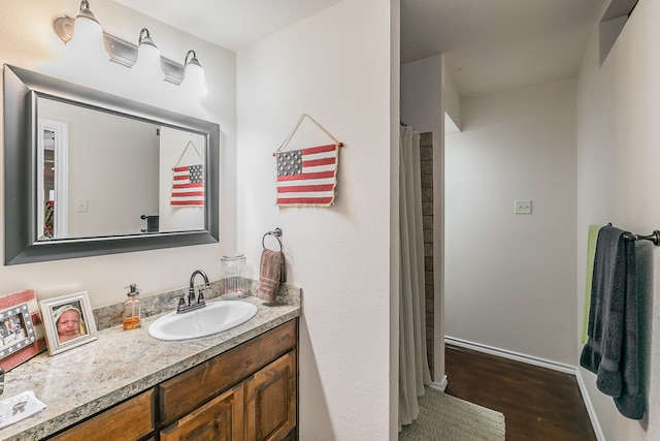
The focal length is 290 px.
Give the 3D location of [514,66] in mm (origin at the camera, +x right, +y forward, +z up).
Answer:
(1397, 2238, 1166)

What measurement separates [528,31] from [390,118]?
1.26m

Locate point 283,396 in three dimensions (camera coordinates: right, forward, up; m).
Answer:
(-0.24, 1.50, -0.89)

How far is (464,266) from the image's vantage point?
2906 mm

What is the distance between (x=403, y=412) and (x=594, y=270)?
127cm

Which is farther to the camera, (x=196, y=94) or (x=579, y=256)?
(x=579, y=256)

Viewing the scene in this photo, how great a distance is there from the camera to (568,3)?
1.56 metres

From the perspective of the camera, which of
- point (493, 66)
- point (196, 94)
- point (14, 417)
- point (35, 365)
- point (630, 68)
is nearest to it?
point (14, 417)

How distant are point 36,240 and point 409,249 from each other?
5.96 feet

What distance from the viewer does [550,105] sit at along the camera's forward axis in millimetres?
2496

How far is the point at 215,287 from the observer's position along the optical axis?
5.84 ft

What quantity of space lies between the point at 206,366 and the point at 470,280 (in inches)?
99.6

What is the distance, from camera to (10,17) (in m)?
1.11

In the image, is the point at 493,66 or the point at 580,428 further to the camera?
the point at 493,66

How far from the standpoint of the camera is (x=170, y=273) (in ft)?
5.24

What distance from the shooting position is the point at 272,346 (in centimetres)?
144

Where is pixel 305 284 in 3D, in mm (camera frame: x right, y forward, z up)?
(-132, 1609, -349)

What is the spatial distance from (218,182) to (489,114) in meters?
2.48

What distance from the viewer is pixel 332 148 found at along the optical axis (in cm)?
148

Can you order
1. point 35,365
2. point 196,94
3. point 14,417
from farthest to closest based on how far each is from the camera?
point 196,94 → point 35,365 → point 14,417

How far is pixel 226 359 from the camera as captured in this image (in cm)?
122

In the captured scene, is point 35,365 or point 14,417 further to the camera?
point 35,365

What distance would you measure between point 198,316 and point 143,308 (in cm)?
26
